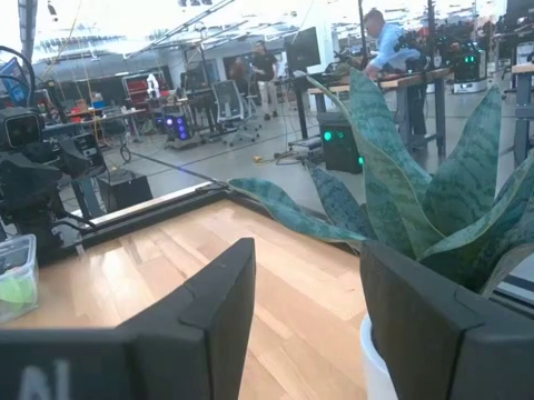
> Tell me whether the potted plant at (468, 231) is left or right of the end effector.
Right.
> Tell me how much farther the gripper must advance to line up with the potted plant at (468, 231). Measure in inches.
Approximately 1.7 inches.
